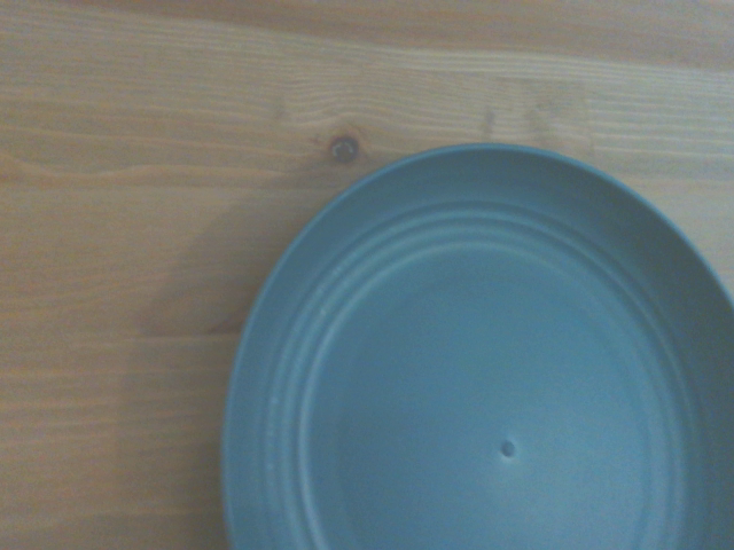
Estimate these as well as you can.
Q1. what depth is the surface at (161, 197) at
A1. 0.215 m

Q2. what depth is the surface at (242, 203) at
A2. 0.223 m

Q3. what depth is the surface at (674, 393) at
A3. 0.248 m

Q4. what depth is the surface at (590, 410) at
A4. 0.243 m

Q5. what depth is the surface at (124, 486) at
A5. 0.194 m

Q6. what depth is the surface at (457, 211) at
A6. 0.238 m

